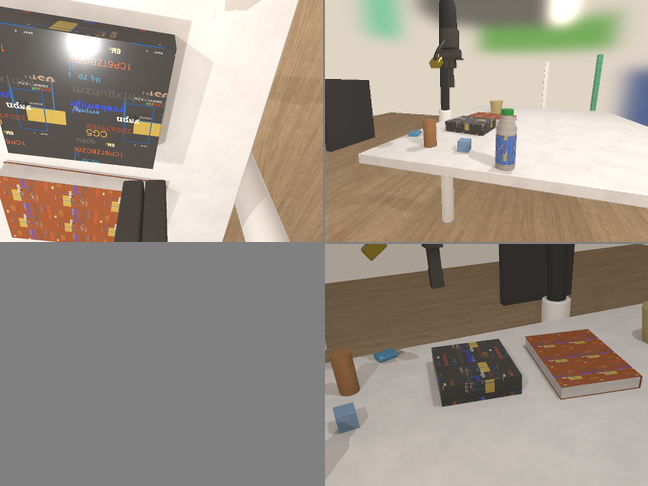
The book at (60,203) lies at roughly 374 mm from the camera.
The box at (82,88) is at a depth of 242 mm.
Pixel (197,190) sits 398 mm from the camera.
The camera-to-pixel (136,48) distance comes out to 218 mm.
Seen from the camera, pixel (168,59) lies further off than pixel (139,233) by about 132 mm.
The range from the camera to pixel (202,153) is 350 mm.
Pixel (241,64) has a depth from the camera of 272 mm.
